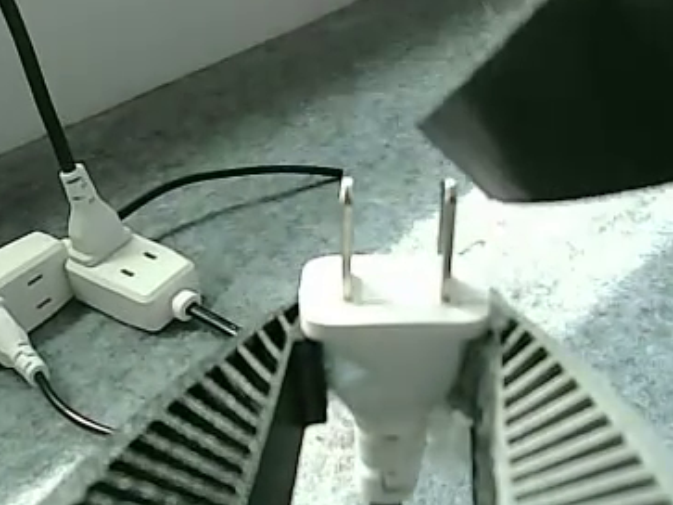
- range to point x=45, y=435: 298 mm
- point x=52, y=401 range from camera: 298 mm
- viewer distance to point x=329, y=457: 272 mm
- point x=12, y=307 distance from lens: 332 mm
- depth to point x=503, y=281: 327 mm
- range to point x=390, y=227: 368 mm
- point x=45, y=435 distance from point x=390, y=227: 159 mm
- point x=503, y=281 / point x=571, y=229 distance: 45 mm
